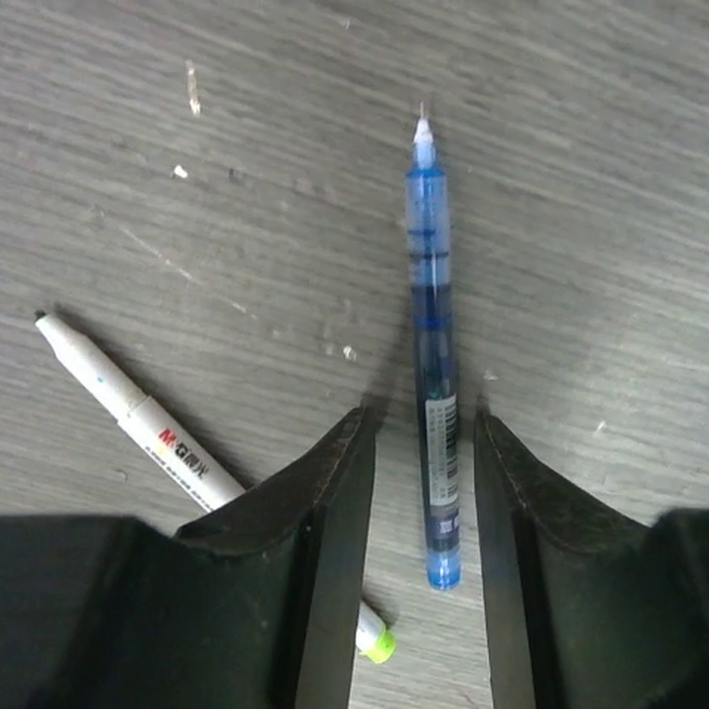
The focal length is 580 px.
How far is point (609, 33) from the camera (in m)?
0.121
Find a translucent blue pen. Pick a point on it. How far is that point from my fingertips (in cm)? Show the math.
Where the fingertips would meet: pixel (421, 423), depth ≈ 14.9 cm
Translucent blue pen: pixel (427, 210), depth ≈ 12.4 cm
Forward = object depth - fingertip depth = 12.4 - 14.9 = -2.5 cm
Right of the fingertips ≈ 0.2 cm
Down from the fingertips ≈ -4.8 cm
Straight-line distance = √(forward² + right² + down²) = √((-2.5)² + 0.2² + (-4.8)²) = 5.4 cm
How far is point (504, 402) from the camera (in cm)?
15.0
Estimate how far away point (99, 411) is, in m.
0.149
